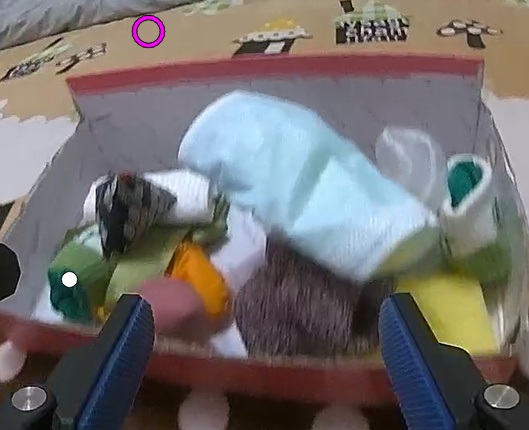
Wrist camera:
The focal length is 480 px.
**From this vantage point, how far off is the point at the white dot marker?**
~24.3cm

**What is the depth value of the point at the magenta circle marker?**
~76.5cm

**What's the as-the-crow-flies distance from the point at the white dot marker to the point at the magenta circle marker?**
~63.3cm

